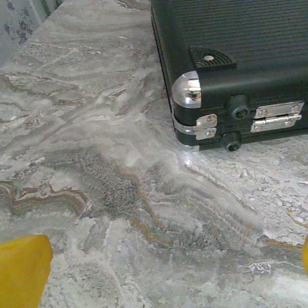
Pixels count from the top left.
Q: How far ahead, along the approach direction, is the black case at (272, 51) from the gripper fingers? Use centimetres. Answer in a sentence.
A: Along the gripper's pointing direction, the black case at (272, 51) lies ahead of the fingertips by 10.5cm.
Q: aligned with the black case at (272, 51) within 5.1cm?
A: Nope.
